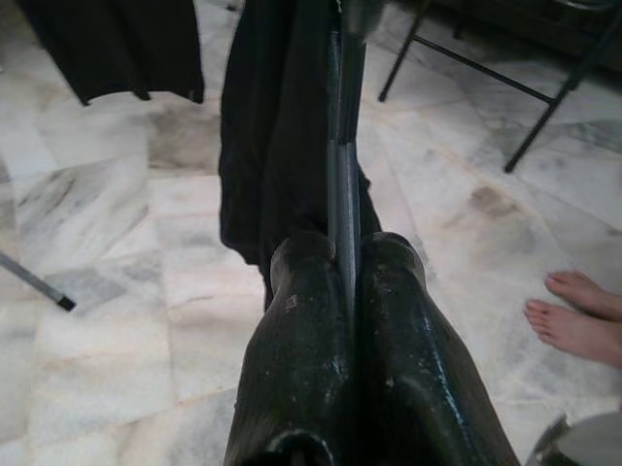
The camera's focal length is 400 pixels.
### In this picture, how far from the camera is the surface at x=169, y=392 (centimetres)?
78.3 centimetres from the camera.

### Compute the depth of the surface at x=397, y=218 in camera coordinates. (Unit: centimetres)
Close to 98.5 centimetres.

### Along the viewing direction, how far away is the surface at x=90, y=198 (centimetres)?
100.9 centimetres from the camera.

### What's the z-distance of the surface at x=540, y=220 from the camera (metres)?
The camera is 0.988 metres from the surface at x=540, y=220.

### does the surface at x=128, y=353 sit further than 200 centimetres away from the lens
No

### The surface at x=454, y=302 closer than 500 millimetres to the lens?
No

